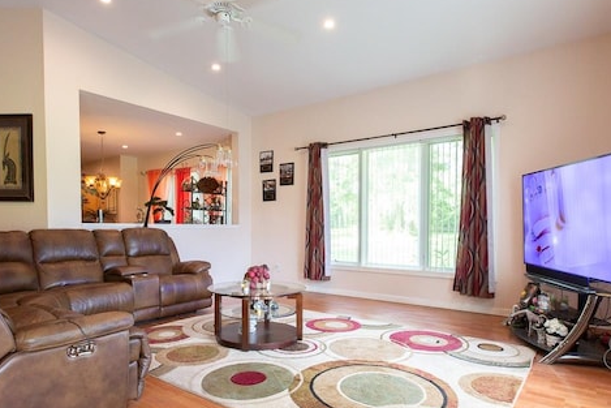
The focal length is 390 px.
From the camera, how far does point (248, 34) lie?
14.1 feet

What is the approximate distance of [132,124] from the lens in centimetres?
622

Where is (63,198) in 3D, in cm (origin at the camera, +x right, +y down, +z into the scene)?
(-281, -6, 432)

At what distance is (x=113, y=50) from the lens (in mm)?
4774

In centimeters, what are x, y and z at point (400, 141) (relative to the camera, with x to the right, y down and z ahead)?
(128, -86, 534)

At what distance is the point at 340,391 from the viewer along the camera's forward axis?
2537 mm

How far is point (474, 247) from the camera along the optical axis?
467cm

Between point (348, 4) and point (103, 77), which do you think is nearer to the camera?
point (348, 4)

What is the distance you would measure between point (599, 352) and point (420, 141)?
2.95 meters

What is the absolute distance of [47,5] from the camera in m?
4.02

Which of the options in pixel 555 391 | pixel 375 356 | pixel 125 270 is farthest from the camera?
pixel 125 270

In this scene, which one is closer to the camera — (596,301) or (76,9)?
(596,301)

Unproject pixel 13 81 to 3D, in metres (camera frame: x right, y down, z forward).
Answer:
(-3.28, -1.37, 4.12)

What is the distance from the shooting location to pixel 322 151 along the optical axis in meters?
5.95

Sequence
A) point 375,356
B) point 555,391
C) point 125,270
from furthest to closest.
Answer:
point 125,270, point 375,356, point 555,391

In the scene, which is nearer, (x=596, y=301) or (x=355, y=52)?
(x=596, y=301)

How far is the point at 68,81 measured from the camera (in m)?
4.34

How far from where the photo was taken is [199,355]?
3.14m

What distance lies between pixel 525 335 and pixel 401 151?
2727 mm

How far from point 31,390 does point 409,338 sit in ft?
9.91

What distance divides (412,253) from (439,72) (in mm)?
2392

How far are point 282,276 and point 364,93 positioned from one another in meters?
3.22

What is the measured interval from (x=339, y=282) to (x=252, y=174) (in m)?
2.43
